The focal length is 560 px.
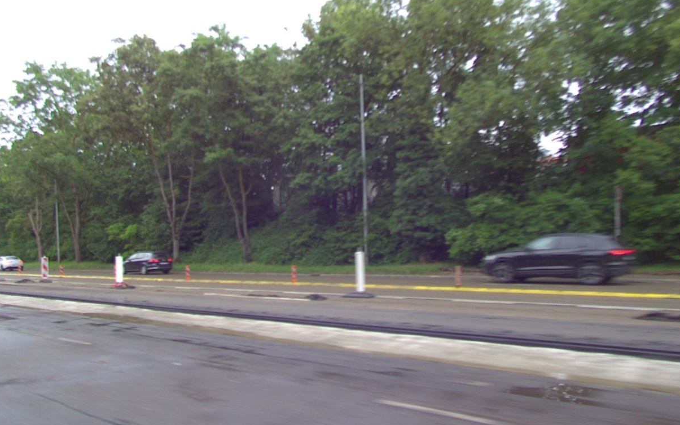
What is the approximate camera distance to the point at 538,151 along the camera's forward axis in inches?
1090

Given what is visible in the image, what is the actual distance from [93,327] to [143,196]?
1663 inches

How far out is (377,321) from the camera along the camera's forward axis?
36.0ft

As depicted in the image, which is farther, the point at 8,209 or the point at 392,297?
the point at 8,209

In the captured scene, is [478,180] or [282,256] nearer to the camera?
[478,180]

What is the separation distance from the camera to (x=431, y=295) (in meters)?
16.9

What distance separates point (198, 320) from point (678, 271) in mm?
17277

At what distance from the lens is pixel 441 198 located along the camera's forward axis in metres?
30.3

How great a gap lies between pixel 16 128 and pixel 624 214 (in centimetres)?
4363

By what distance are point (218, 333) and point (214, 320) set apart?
1.99m

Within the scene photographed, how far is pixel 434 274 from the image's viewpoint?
1007 inches

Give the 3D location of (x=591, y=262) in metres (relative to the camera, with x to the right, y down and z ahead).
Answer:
(8.11, 1.59, 18.63)

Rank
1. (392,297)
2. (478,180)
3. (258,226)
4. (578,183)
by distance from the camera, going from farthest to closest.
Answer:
(258,226) > (478,180) > (578,183) > (392,297)

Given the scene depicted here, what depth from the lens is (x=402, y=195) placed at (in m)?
26.6

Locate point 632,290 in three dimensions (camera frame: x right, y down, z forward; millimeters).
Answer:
(8384, 2201, 16582)

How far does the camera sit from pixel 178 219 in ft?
157

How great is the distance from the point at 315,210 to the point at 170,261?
10016 mm

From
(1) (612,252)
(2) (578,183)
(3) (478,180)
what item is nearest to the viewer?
(1) (612,252)

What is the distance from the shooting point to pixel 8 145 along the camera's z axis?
160 feet

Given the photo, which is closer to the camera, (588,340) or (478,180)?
(588,340)

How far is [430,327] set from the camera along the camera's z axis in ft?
33.0

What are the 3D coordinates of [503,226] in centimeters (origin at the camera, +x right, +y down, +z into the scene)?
(783, 66, 2764)

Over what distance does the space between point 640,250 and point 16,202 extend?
211 ft
